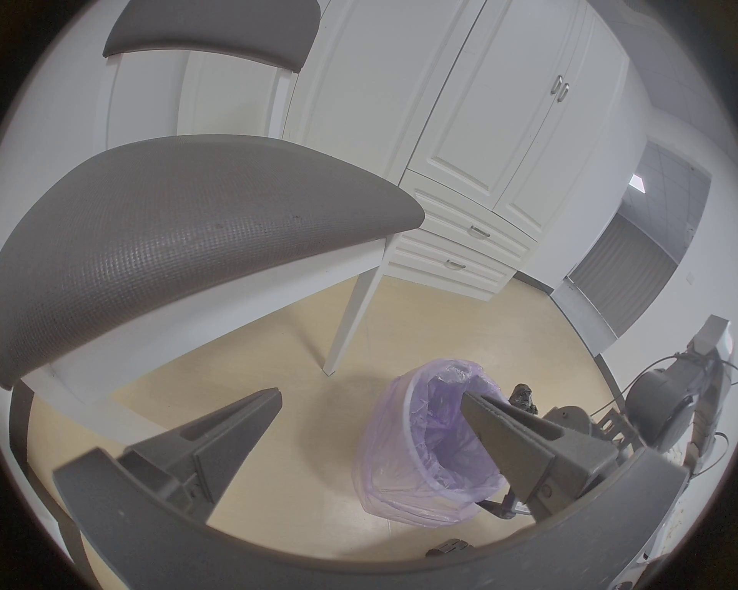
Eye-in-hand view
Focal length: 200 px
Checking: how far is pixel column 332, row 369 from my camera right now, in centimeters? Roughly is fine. 46cm
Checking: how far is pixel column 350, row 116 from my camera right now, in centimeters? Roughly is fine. 45cm
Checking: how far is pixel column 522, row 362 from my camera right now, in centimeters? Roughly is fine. 80cm
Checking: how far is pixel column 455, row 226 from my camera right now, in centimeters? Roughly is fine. 73cm
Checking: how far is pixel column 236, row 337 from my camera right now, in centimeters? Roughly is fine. 46cm
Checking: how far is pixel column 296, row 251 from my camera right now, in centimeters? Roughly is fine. 10cm
